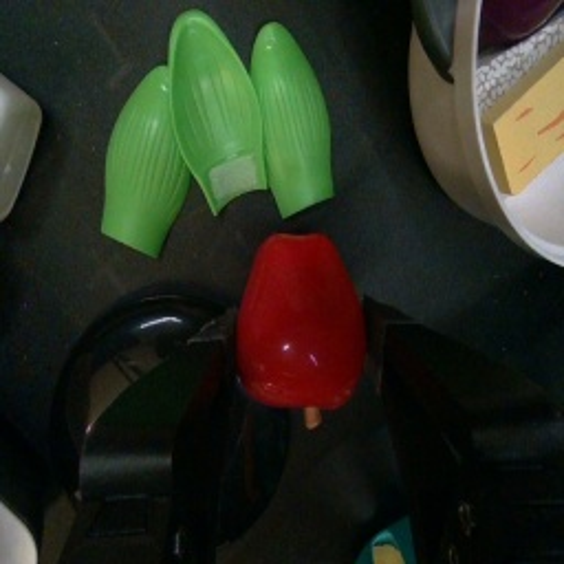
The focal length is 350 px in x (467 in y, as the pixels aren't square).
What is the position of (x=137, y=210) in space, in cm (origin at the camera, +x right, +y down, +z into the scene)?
(-5.7, -2.0, 13.4)

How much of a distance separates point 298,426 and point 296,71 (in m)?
0.125

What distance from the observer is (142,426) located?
74 mm

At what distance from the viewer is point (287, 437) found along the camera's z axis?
6.84 inches

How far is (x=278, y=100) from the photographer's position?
0.131 metres

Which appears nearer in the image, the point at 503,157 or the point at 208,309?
the point at 503,157

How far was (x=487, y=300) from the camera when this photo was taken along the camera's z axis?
0.175 metres

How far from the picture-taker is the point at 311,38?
0.449 feet

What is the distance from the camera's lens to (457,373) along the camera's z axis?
0.087 meters

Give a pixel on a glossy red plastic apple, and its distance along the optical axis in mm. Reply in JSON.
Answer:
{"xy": [300, 324], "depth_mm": 112}

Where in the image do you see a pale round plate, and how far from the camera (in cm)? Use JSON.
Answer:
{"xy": [443, 133], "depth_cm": 12.0}

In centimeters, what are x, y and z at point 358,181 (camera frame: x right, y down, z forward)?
(3.3, -3.3, 15.3)

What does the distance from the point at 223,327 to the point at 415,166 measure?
0.329 feet

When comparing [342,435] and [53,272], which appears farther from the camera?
[342,435]

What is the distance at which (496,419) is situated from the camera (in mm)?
72

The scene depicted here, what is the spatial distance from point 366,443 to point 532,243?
11.2 centimetres

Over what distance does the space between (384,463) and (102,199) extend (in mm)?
172

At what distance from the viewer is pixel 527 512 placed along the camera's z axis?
0.218ft

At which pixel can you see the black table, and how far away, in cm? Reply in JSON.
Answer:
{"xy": [67, 276], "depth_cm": 14.6}

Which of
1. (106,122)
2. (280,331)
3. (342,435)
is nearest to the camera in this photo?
(280,331)
